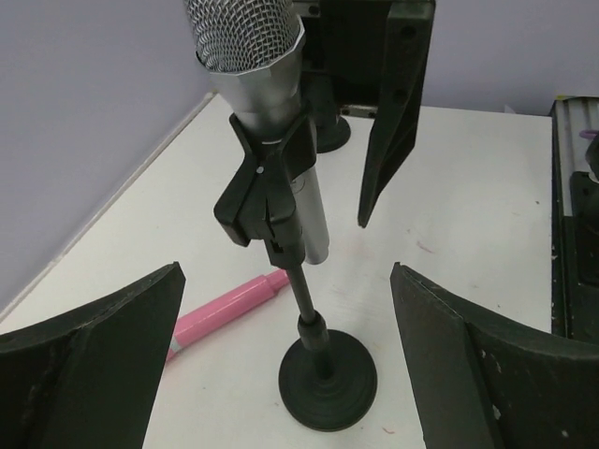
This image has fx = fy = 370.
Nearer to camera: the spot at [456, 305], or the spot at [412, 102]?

The spot at [456, 305].

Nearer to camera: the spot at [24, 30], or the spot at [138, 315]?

The spot at [138, 315].

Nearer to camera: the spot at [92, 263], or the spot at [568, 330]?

The spot at [568, 330].

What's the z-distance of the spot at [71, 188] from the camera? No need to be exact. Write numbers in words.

Six hundred twenty-two millimetres.

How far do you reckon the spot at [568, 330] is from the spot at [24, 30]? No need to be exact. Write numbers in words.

Eight hundred six millimetres.

